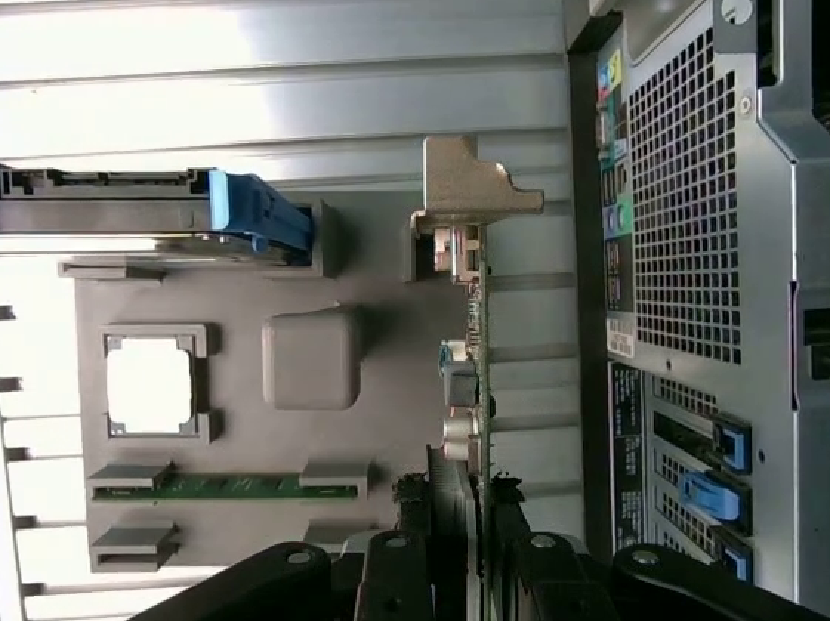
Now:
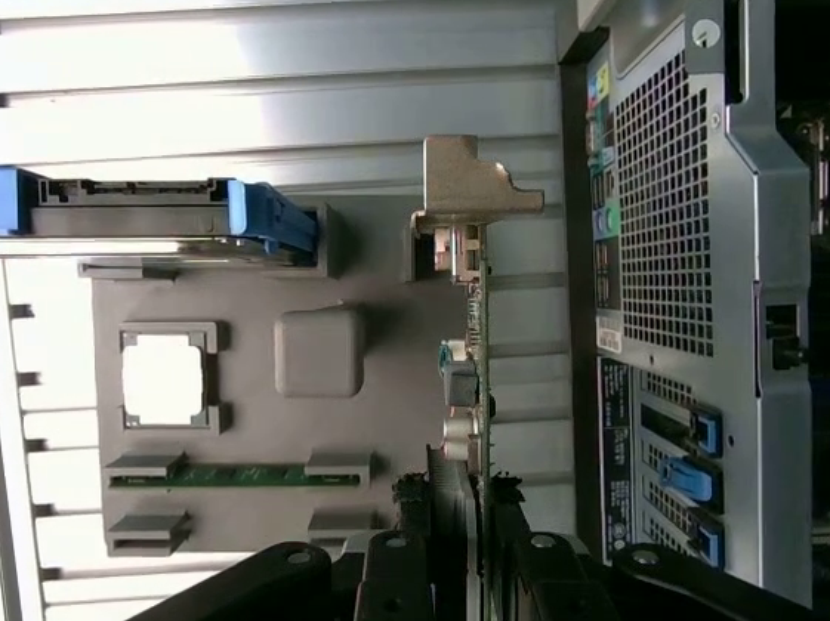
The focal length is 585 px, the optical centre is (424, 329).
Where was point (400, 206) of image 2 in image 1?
[399, 203]
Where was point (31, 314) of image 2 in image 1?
[12, 316]
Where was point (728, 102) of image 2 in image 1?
[760, 85]
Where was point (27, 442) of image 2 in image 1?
[8, 451]
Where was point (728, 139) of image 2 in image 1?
[760, 126]
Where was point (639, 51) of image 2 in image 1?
[656, 35]
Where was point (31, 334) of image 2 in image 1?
[12, 337]
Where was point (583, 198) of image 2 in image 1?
[593, 194]
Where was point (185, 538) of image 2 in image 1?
[173, 552]
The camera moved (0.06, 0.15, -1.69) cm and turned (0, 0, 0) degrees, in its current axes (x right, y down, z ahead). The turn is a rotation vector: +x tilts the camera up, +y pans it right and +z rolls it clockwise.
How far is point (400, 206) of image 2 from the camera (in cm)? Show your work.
Same point in image 1: (399, 203)
Lens distortion: small
Without the rotation = (399, 203) rotated by (0, 0, 0) degrees = (399, 203)
Parallax in y = 203 − 206 = -3 px, too small to triangulate
Depth ≈ 33.2 cm
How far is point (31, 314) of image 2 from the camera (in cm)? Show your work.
Same point in image 1: (12, 316)
Lens distortion: small
Without the rotation = (12, 316) rotated by (0, 0, 0) degrees = (12, 316)
Parallax in x = 12 − 31 = -19 px
Pixels from centre = 12 − 424 = -412 px
Depth = (focal length × move right − pixels from centre × move ahead) / parallax = (585 × 0.06 − (-412) × (-1.69)) / (-19) = (35.1 − 696.28) / (-19) = -661.18 / (-19) = 34.8 cm
